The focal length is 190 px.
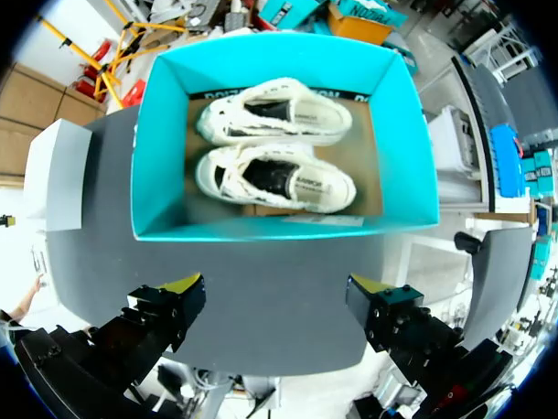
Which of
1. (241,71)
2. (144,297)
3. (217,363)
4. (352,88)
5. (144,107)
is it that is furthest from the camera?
(217,363)

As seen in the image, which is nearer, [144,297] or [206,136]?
[144,297]

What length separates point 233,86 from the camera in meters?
0.31

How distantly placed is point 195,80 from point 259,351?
1.885ft

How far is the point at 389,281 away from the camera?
357mm

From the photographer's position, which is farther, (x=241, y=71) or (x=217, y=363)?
(x=217, y=363)

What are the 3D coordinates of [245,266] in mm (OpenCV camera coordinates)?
(-62, 107, 349)

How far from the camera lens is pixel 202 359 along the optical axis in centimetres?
34.6

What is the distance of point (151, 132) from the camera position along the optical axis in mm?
221

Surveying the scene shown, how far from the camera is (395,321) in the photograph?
0.06 metres

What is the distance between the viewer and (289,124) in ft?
0.82

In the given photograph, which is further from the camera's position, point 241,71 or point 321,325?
point 321,325

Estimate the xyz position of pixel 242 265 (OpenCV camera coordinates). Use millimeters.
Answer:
(-68, 105, 349)

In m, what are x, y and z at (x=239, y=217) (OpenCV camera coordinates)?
(-0.071, 0.014, 0.344)

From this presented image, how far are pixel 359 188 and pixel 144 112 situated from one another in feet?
1.25

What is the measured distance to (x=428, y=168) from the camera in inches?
8.30

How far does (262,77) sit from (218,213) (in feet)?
0.86

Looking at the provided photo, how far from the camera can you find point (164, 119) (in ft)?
0.82

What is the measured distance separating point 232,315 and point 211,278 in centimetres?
9.0

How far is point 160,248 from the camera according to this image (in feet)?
1.13

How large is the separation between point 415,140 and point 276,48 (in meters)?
0.25

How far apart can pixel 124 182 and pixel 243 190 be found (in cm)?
32.5

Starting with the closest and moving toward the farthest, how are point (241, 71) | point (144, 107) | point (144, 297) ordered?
point (144, 297) → point (144, 107) → point (241, 71)
